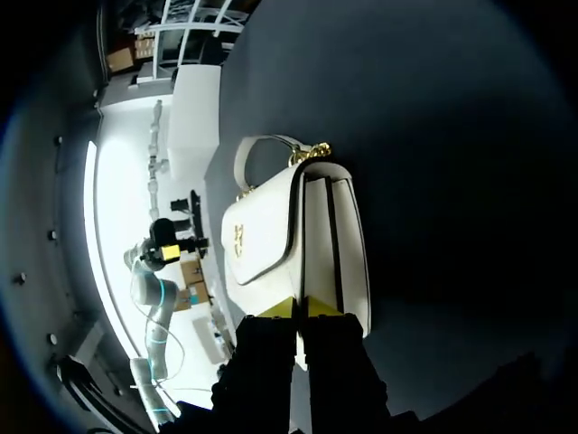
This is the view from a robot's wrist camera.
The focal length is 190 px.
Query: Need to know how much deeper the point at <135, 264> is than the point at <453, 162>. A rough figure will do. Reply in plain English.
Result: The point at <135, 264> is 32 centimeters farther back.
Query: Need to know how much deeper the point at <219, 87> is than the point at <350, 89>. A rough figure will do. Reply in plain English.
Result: The point at <219, 87> is 32 centimeters farther back.
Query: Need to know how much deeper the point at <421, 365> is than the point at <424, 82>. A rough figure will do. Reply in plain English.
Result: The point at <421, 365> is 2 centimeters farther back.
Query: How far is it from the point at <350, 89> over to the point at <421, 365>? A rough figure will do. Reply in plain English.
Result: 21 centimeters or so.
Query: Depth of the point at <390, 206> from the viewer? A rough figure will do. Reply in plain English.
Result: About 11 centimeters.
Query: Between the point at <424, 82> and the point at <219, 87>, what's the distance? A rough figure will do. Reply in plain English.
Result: Estimated: 58 centimeters.
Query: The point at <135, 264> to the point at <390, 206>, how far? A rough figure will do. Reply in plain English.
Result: They're about 61 centimeters apart.
